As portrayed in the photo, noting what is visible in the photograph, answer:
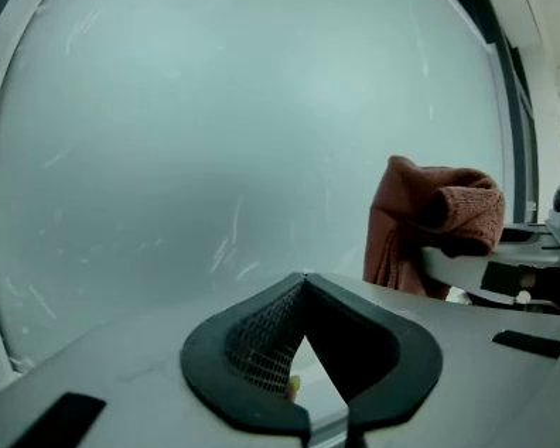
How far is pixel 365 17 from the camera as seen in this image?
0.938ft

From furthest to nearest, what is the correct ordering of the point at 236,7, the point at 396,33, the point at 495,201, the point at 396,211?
the point at 396,33
the point at 236,7
the point at 396,211
the point at 495,201

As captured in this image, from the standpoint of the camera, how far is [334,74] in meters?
0.284

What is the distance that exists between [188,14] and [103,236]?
302 millimetres

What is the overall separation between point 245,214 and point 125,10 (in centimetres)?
32.0

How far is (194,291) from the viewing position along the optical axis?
0.883 ft

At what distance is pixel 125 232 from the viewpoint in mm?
225

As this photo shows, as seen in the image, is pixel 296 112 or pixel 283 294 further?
pixel 296 112

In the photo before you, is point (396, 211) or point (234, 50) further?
point (234, 50)

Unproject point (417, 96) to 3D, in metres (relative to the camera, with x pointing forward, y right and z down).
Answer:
(0.375, 0.323, -0.281)

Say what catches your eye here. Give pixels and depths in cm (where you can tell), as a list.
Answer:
- glass (224, 91)
- cloth (427, 219): 12.9 cm

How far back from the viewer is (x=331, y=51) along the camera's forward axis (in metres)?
0.274

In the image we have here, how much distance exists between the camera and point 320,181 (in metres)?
0.309

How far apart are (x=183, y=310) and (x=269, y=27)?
414mm

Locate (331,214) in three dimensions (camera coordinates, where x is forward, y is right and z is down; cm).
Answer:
(32.8, 8.0, -1.4)

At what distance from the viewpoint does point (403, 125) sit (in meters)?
0.366

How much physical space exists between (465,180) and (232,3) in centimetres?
36.1

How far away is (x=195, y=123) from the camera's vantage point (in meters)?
0.229
